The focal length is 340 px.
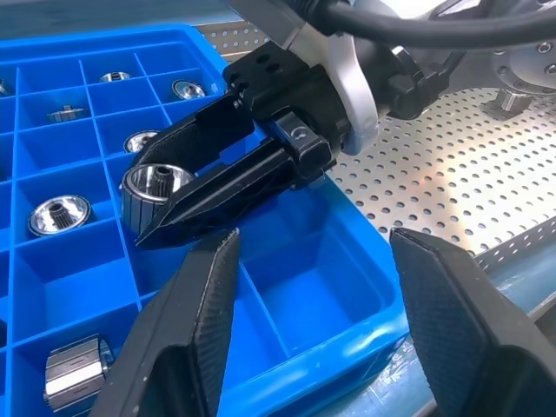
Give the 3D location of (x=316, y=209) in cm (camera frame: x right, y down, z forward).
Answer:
(2.3, 0.0, 20.7)

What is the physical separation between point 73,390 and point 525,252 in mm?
297

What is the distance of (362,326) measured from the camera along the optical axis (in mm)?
147

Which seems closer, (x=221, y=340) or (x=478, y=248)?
(x=221, y=340)

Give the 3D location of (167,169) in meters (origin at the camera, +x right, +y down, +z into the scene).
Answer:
(-0.056, -0.020, 0.170)

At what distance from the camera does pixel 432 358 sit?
77 mm

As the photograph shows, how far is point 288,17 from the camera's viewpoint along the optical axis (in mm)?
119

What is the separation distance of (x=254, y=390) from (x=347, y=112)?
117 millimetres

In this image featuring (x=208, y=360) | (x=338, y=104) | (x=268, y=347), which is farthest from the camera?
(x=268, y=347)

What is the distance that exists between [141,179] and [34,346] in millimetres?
86

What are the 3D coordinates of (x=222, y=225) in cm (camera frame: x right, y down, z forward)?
(-2.4, 0.6, 14.4)

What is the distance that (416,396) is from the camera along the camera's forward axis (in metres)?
0.172

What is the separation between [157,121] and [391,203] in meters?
0.199

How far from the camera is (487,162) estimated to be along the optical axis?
341 millimetres

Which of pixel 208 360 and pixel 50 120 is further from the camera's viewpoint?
pixel 50 120

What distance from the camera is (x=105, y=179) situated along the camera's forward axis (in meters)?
0.224

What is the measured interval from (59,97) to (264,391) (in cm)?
27.1

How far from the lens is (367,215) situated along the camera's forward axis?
0.904 feet

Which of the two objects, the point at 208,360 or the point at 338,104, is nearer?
the point at 208,360

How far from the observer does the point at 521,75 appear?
16.3 centimetres

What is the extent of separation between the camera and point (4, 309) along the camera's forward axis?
0.177 meters

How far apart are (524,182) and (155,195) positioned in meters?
0.333

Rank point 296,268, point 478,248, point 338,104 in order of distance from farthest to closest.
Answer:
1. point 478,248
2. point 296,268
3. point 338,104
